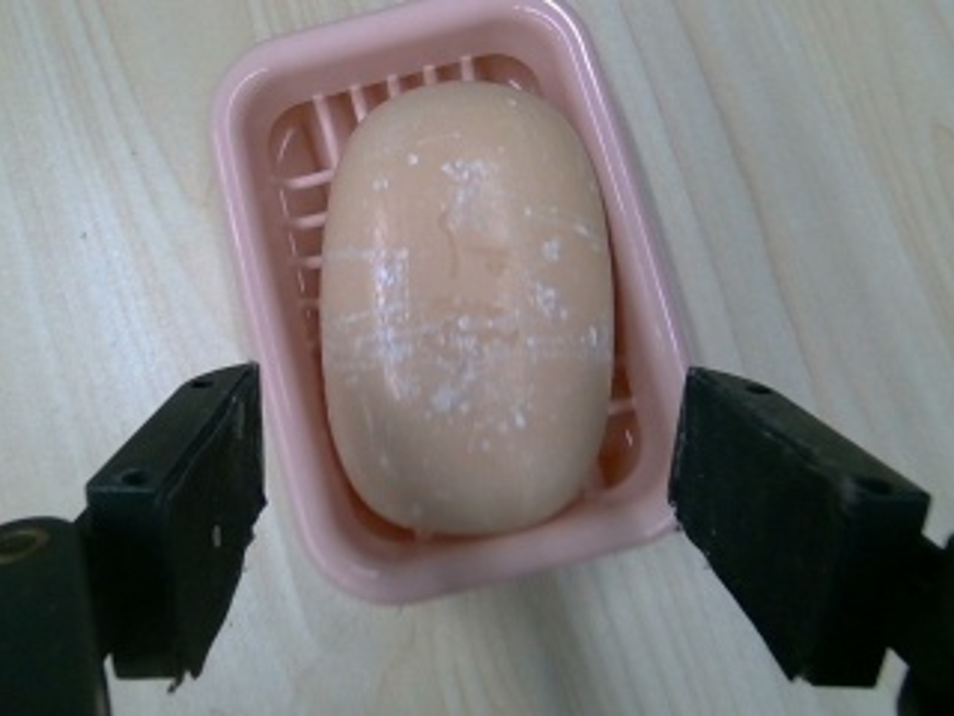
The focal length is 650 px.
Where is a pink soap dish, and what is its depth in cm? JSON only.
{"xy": [302, 88], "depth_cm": 14.2}
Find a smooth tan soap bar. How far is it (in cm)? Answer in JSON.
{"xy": [469, 320], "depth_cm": 12.0}
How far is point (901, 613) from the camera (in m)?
0.06
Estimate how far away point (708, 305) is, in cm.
16.5
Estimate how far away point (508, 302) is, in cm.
12.0
